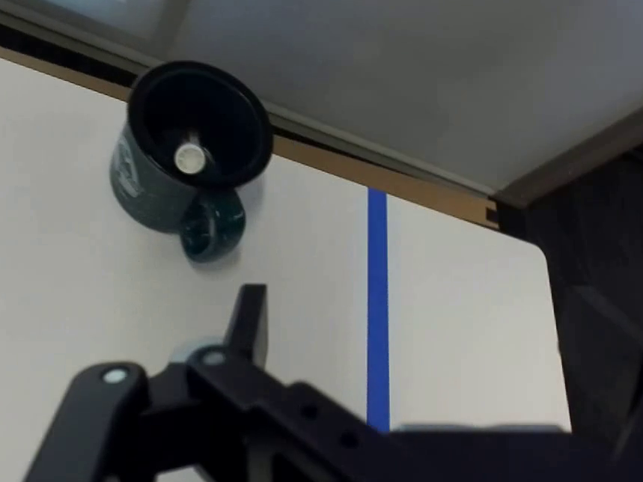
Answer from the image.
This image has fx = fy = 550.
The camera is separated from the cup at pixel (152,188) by 14.7 inches.
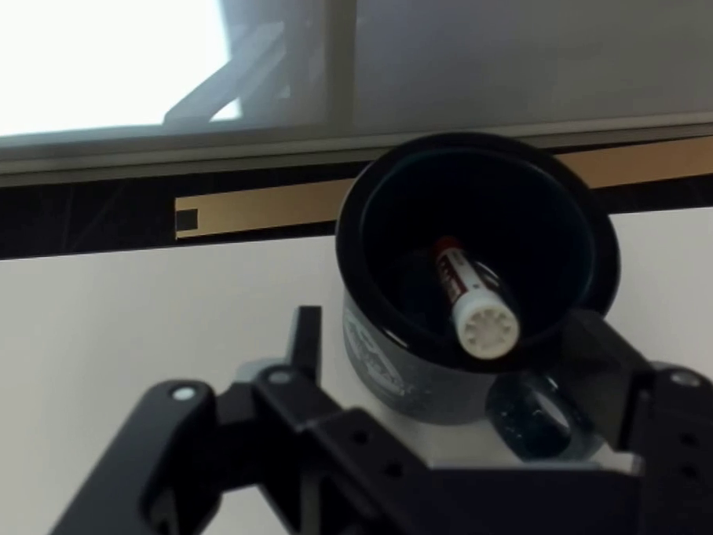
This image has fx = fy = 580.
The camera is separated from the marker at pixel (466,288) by 7.9 inches.
